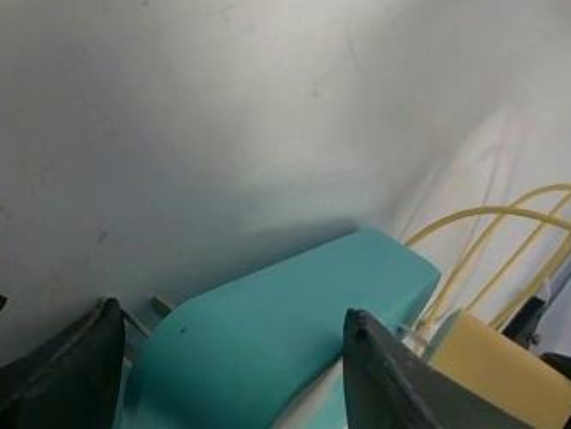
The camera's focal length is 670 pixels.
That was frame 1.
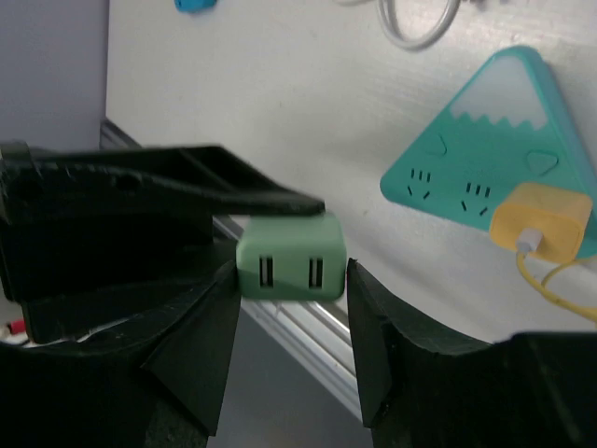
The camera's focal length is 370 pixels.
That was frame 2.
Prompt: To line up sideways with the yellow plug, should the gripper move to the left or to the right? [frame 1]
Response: right

